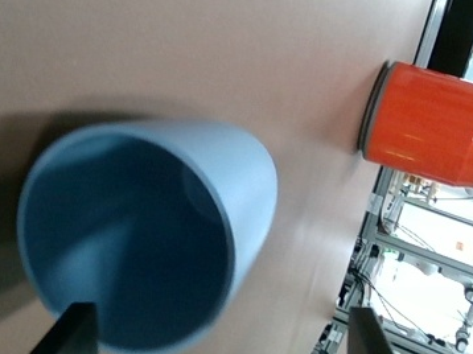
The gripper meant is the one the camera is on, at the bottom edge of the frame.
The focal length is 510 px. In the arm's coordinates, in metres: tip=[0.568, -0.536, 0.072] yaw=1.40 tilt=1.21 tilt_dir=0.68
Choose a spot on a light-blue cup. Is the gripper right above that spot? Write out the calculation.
Light-blue cup: pixel (143, 221)
Spot straight below the gripper: (70, 270)
Offset right in the picture ≈ 0.042 m
Offset up in the picture ≈ -0.019 m (measured in the arm's xy plane; from this camera angle, the point appears above the landing spot)
Picture right, in the arm's axes = (cos(yaw), sin(yaw)) = (cos(1.40), sin(1.40)) = (0.170, 0.985)
Picture up, in the arm's axes = (-sin(yaw), cos(yaw)) = (-0.985, 0.170)
Move = offset right × picture right + offset up × picture up = 0.042 × (0.170, 0.985) + (-0.019) × (-0.985, 0.170) = (0.026, 0.038) m
Target = tip + move = (0.568, -0.536) + (0.026, 0.038) = (0.594, -0.498) m
Distance to move = √(0.026² + 0.038²) = 0.046 m
Lined up (within 0.02 m)? 0.046 ≥ 0.02, so no
